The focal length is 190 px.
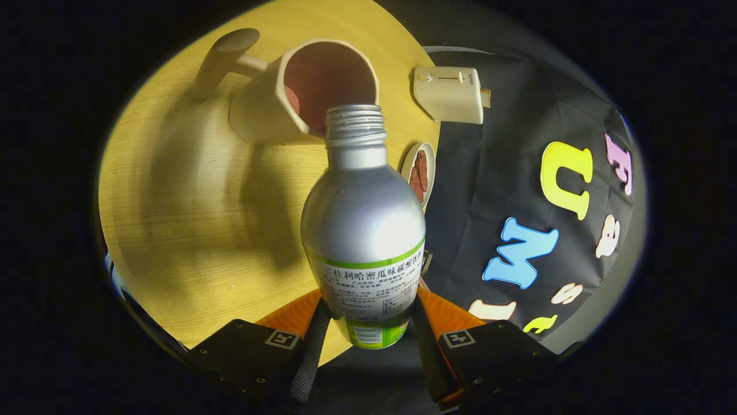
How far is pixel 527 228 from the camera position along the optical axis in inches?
20.89

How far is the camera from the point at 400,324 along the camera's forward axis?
0.368 ft

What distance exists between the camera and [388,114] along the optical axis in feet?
1.077

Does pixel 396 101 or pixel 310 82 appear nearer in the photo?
pixel 310 82

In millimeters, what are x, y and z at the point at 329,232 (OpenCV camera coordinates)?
(-18, 8, 74)

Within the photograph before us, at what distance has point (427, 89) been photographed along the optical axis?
0.314 metres

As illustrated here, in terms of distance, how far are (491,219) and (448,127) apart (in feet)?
1.434

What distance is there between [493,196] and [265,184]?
2.260ft

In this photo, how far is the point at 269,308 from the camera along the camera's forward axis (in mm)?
220

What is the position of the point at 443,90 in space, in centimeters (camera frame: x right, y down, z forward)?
(14.8, -30.3, 29.6)

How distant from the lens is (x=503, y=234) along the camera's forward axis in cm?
58.3

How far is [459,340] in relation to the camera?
0.203 feet

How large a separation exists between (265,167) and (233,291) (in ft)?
0.601

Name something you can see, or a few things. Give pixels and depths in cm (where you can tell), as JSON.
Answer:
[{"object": "cup", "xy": [305, 92]}, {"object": "wooden table", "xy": [190, 219]}, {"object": "bottle", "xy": [364, 230], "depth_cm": 7.3}]

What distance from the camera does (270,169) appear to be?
18.8 cm

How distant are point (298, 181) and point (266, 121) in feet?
0.397

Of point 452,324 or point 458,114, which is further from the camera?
point 458,114

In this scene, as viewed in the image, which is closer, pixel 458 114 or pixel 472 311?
pixel 458 114
